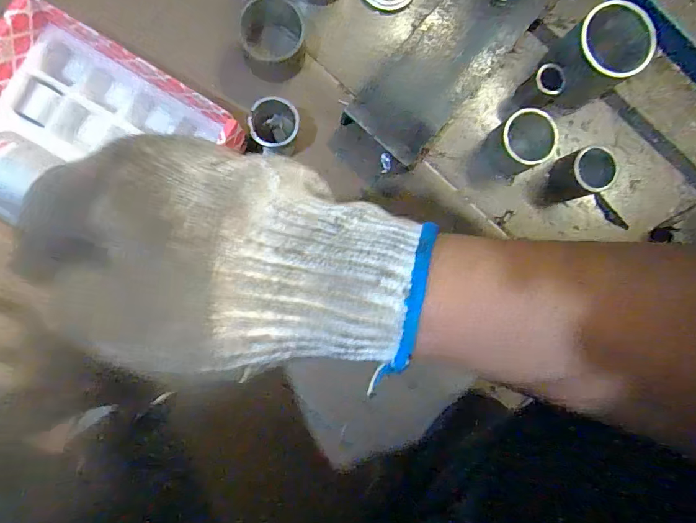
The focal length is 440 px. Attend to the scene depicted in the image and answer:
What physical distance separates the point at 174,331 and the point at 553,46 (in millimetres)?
645

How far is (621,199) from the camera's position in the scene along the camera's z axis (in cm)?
64.3

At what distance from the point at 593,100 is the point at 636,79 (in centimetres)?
9.2

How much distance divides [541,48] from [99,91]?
564mm

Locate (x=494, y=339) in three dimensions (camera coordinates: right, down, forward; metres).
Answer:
(0.046, 0.024, 0.137)

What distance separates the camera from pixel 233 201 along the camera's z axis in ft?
0.422

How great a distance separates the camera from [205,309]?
11.9 cm

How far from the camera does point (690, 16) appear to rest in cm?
62.8

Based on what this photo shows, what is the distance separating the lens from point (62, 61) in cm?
50.4

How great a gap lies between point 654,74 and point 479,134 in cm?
27.8

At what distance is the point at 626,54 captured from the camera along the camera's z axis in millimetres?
522

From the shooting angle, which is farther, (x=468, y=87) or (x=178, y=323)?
(x=468, y=87)

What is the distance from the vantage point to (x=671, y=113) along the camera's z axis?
2.053ft

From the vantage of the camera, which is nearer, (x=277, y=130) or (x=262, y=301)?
(x=262, y=301)

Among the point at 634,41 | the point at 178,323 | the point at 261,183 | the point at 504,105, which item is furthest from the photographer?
the point at 504,105

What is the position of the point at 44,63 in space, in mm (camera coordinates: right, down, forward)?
(-333, -217, 481)

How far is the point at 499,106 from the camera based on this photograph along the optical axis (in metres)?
0.601

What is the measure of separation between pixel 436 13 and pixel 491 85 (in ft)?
0.397

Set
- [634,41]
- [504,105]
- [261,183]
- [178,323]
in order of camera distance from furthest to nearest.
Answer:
1. [504,105]
2. [634,41]
3. [261,183]
4. [178,323]

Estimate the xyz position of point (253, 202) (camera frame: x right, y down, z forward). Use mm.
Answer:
(-29, -18, 133)

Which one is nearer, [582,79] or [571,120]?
[582,79]

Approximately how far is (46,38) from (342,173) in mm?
351

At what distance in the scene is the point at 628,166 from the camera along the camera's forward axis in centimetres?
62.9
